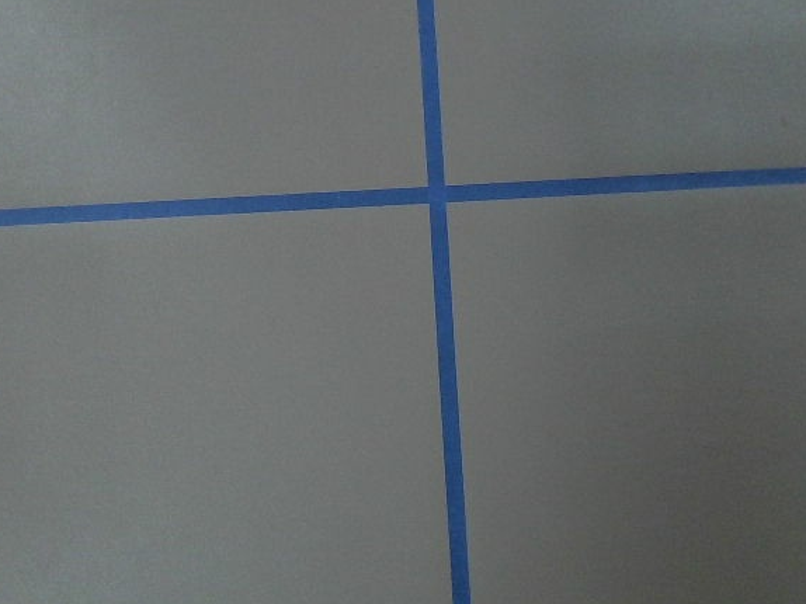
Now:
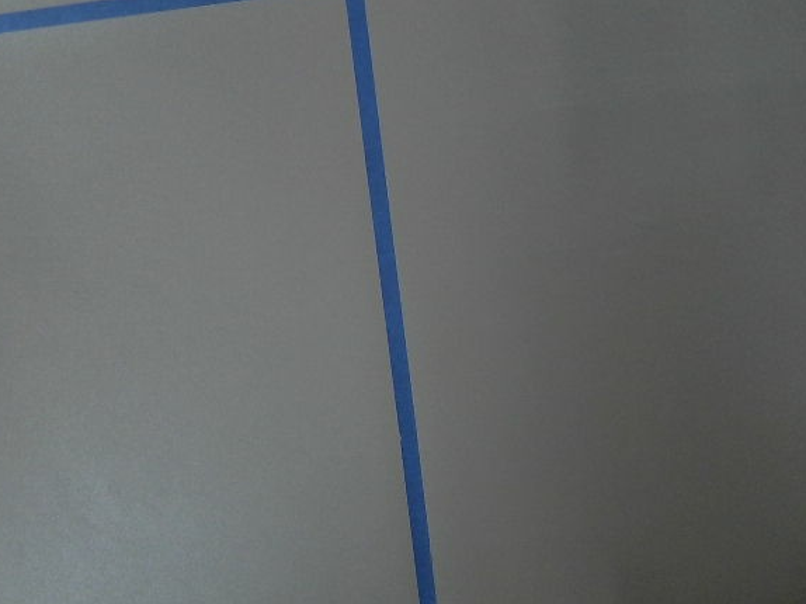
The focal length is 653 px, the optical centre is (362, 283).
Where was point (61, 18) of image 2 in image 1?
[168, 210]
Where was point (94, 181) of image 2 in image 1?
[178, 359]
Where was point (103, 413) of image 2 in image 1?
[154, 592]
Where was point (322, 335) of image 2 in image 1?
[382, 529]
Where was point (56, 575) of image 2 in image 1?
out of view
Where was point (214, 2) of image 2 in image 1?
[308, 206]
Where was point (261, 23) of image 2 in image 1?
[350, 227]
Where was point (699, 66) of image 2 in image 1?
[760, 296]
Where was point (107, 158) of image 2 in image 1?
[193, 338]
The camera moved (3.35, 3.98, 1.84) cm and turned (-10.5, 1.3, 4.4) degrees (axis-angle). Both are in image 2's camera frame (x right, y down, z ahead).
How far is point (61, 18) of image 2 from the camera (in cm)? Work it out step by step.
In image 1: (168, 210)
Lens distortion: small
Without the rotation = (168, 210) rotated by (10.5, -1.3, -4.4) degrees = (134, 101)
Parallax in y = 101 - 18 = 83 px
Pixels from centre = 101 - 283 = -182 px
Depth = (focal length * move down - pixels from centre * move ahead) / parallax = (653 * 3.98 - (-182) * 1.84) / 83 = (2598.94 - (-334.88)) / 83 = 2933.82 / 83 = 35.3 cm
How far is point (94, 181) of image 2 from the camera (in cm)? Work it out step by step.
In image 1: (178, 359)
Lens distortion: small
Without the rotation = (178, 359) rotated by (10.5, -1.3, -4.4) degrees = (165, 254)
Parallax in y = 254 - 181 = 73 px
Pixels from centre = 254 - 283 = -29 px
Depth = (focal length * move down - pixels from centre * move ahead) / parallax = (653 * 3.98 - (-29) * 1.84) / 73 = (2598.94 - (-53.36)) / 73 = 2652.3 / 73 = 36.3 cm
